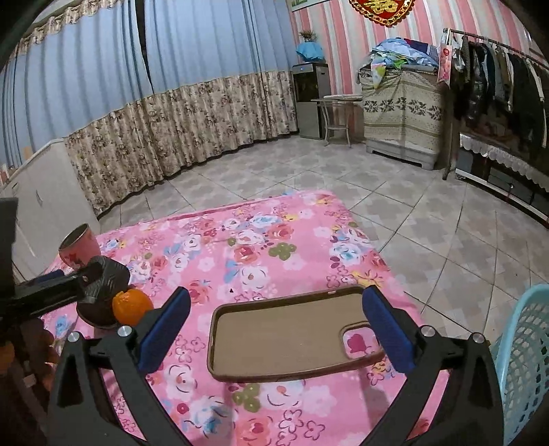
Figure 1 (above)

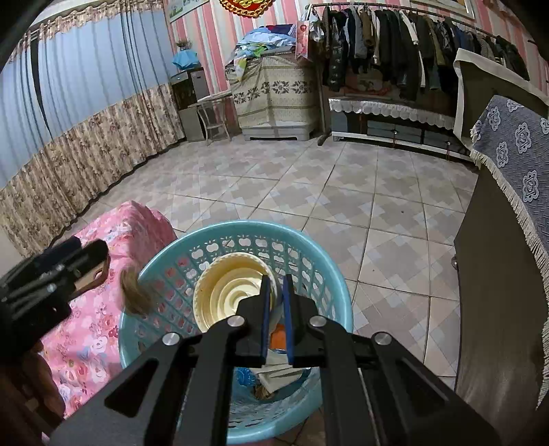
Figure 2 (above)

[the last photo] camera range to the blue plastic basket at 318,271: 214 mm
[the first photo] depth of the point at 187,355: 152 mm
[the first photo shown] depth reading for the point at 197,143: 2109 mm
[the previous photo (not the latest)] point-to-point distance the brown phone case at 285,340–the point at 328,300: 55 mm
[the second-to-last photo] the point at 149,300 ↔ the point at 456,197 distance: 1656 mm
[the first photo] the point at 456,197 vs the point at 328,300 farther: the point at 456,197
